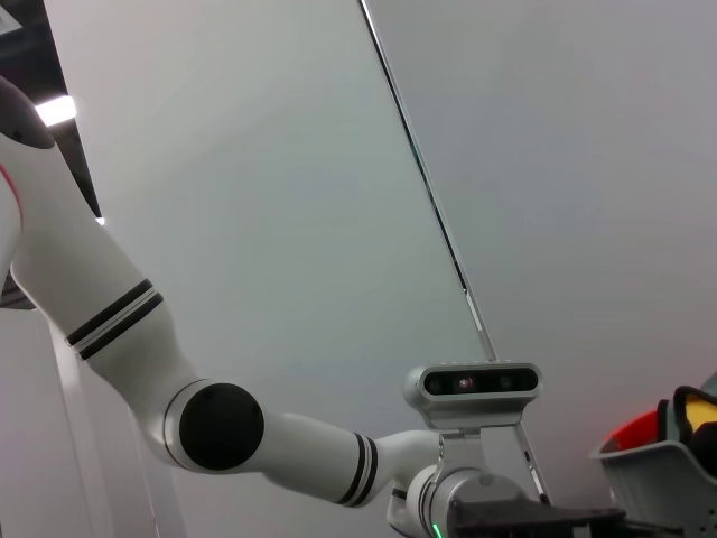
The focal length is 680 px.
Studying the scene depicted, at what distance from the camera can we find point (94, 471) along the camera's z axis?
763 mm

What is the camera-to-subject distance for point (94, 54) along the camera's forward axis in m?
0.833

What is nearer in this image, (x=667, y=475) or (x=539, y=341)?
(x=667, y=475)

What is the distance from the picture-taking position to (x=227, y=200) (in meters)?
0.795

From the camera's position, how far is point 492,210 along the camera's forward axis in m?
0.775

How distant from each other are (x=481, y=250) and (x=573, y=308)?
119 mm

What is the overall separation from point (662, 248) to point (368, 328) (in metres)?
0.339

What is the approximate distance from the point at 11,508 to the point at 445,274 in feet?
1.830

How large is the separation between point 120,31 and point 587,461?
734 millimetres

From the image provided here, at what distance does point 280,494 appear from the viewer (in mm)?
737

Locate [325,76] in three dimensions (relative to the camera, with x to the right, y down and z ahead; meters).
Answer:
(-0.048, -0.230, 0.807)

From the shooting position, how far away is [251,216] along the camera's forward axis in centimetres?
79.0

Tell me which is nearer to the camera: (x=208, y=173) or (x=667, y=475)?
(x=667, y=475)

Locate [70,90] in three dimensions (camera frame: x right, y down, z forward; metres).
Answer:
(-0.358, -0.219, 0.830)

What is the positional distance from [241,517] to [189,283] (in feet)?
0.870

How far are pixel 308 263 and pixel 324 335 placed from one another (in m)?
0.084

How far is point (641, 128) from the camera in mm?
781

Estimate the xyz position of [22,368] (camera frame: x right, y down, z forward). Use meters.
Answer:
(-0.401, 0.114, 0.803)

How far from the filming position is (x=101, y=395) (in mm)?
788

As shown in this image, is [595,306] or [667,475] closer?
[667,475]

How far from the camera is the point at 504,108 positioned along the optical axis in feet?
2.596
